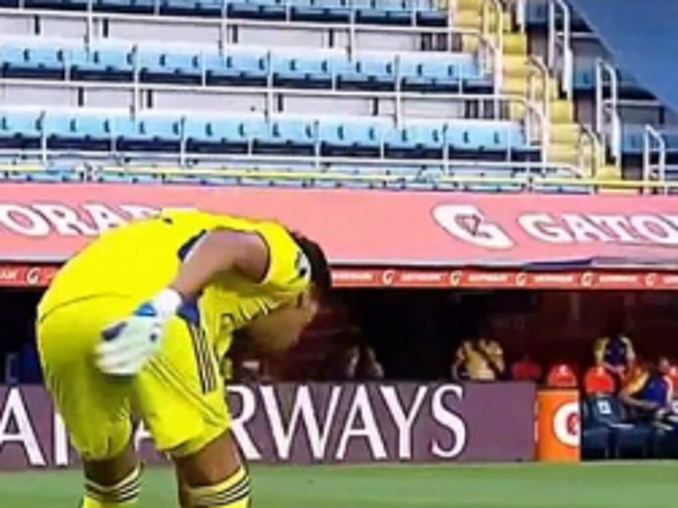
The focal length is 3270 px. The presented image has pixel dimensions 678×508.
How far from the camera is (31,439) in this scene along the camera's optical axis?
103 ft

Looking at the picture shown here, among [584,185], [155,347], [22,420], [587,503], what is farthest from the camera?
[584,185]

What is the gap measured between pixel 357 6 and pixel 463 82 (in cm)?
193

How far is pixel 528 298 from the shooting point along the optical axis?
38444mm

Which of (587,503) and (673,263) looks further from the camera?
(673,263)

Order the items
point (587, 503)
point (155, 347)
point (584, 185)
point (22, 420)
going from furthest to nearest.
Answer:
1. point (584, 185)
2. point (22, 420)
3. point (587, 503)
4. point (155, 347)

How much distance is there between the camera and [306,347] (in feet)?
119

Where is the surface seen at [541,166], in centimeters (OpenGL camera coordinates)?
(250, 108, -4046)

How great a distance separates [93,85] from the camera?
39903 millimetres

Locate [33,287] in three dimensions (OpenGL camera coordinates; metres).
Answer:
(-3.24, -0.36, -34.68)

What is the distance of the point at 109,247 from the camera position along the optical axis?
29.4ft

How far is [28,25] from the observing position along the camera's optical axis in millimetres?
40680

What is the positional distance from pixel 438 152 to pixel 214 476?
3179 centimetres

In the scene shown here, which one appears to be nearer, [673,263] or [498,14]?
[673,263]

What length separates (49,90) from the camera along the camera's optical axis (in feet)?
130

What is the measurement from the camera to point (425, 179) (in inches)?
1515

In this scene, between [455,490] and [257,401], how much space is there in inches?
288

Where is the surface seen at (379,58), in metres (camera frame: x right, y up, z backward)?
(0.52, 2.50, -41.88)

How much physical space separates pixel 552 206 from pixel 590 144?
392 cm

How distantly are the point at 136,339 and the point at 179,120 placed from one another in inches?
1230

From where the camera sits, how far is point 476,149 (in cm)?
4063

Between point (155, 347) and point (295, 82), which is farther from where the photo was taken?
point (295, 82)

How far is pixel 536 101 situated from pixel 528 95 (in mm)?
198
